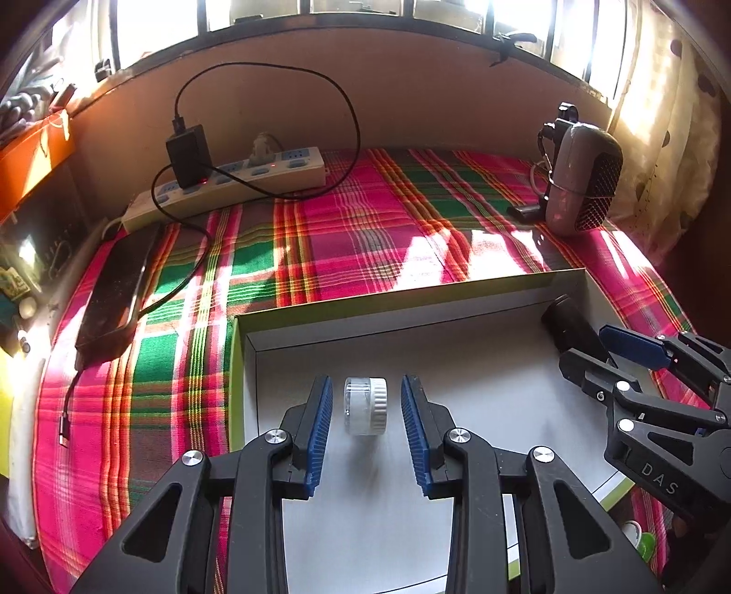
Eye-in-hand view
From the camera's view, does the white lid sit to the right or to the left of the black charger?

right

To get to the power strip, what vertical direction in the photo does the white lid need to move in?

up

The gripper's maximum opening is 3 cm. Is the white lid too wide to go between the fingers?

No.

